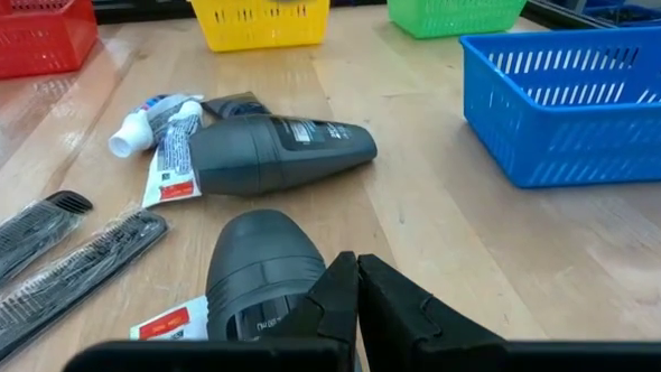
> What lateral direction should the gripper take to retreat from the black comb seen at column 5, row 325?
right
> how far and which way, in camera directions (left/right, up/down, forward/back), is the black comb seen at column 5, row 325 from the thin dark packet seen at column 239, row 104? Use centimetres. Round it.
8 centimetres to the left, 12 centimetres down, 10 centimetres back
